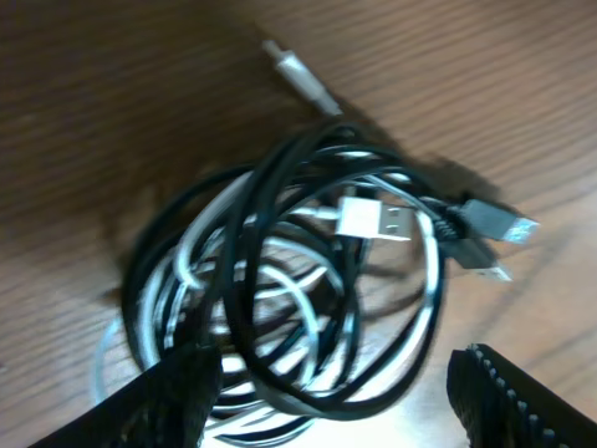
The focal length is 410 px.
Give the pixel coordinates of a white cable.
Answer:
(430, 280)

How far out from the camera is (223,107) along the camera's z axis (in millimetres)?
141

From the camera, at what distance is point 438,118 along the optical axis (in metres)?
0.162

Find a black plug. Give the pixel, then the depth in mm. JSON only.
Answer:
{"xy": [498, 229], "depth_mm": 153}

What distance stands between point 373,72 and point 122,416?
13.5 cm

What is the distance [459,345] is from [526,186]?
8.2 cm

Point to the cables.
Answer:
[309, 274]

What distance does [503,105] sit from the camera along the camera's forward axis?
169mm

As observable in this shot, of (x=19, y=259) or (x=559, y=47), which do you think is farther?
(x=559, y=47)

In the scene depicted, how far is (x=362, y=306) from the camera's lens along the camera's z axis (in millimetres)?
168

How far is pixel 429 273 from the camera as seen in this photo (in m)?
0.160

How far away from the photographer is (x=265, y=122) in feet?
0.476

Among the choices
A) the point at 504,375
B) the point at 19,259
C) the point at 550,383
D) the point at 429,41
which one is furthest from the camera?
the point at 550,383

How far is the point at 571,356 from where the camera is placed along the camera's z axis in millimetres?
208

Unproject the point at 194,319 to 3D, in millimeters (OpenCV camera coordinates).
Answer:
(-35, 32, 140)

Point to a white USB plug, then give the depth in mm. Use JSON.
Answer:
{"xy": [365, 223], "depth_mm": 140}

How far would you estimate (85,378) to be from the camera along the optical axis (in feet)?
0.476

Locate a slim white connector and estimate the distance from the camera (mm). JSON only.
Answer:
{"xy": [297, 76], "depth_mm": 139}

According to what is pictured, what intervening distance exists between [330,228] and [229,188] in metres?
0.040

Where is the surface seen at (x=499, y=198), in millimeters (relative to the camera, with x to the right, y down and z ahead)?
(92, -12, 177)

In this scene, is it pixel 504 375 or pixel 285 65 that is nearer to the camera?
pixel 504 375

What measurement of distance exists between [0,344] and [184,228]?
0.223 feet
